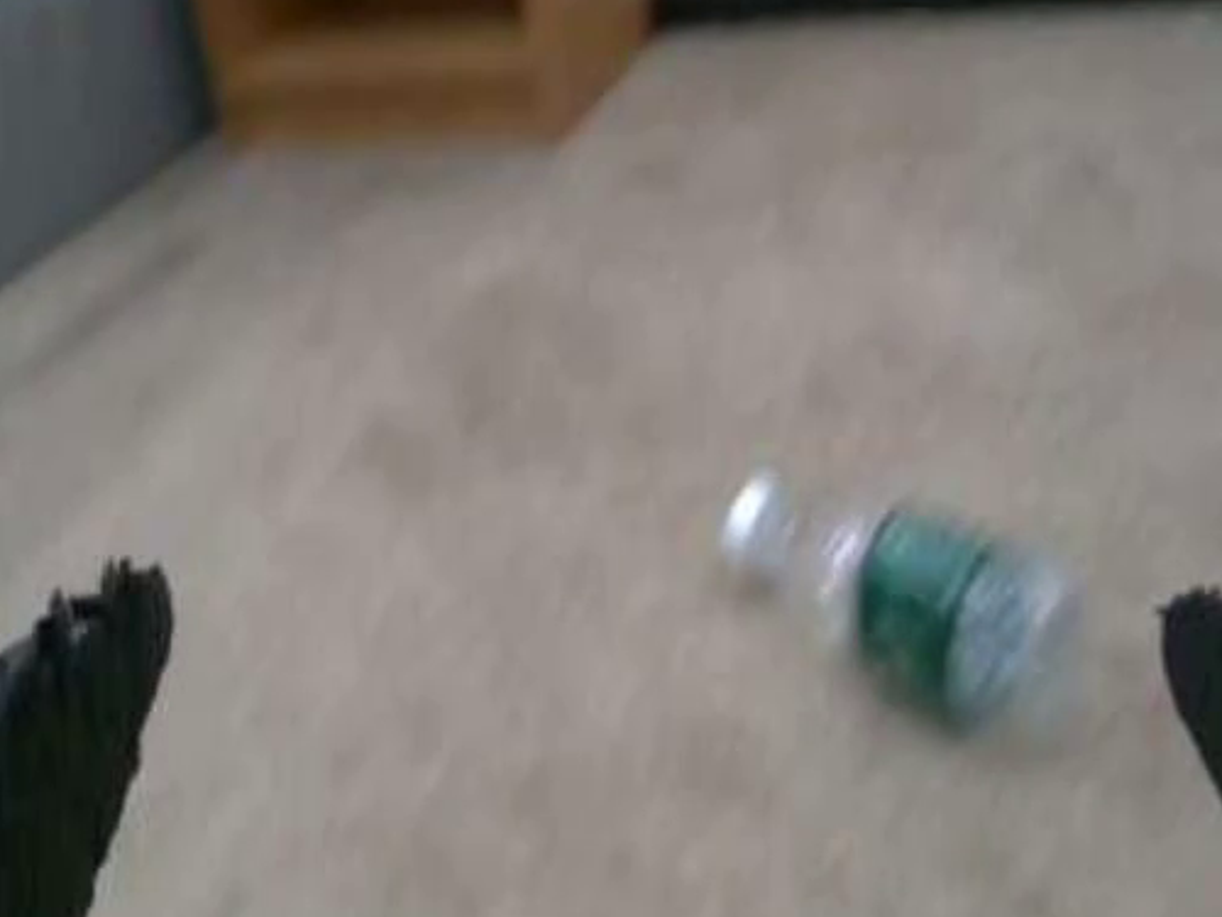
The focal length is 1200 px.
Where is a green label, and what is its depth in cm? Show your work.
Location: (922, 561)
Endpoints: (859, 597), (957, 619)
Span in pixels = √((957 - 859)² + (619 - 597)²) = 100 px
Real span ≈ 4.3 cm
Distance from the camera = focal length × real span / span in pixels = 1200 × 4.3 / 100 = 51.6 cm
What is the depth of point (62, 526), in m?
0.78
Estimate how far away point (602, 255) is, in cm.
96.9
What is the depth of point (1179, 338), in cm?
74.3
